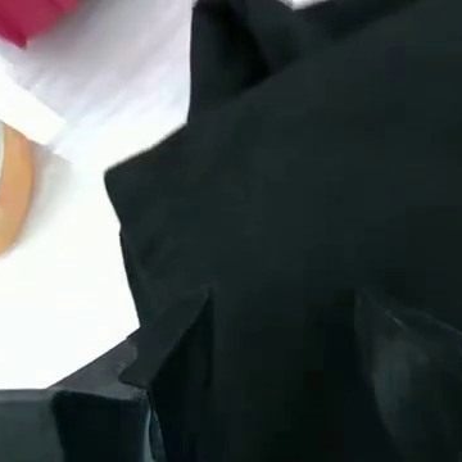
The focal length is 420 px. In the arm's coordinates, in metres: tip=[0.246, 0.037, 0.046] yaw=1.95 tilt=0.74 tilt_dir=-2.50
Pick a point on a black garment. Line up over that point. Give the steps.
Black garment: pixel (404, 161)
Where the gripper would land: (296, 323)
Error right in the image ≈ 0.040 m
Error up in the image ≈ 0.051 m
Image right, in the arm's axes = (cos(yaw), sin(yaw)) = (cos(1.95), sin(1.95)) = (-0.370, 0.929)
Image up, in the arm's axes = (-sin(yaw), cos(yaw)) = (-0.929, -0.370)
Move = error right × image right + error up × image up = 0.040 × (-0.370, 0.929) + 0.051 × (-0.929, -0.370) = (-0.062, 0.018) m
New position = tip + move = (0.246, 0.037) + (-0.062, 0.018) = (0.184, 0.055) m
Length of the move = √((-0.062)² + 0.018²) = 0.065 m
Lined up before the move (within 0.02 m)? 0.065 ≥ 0.02, so no
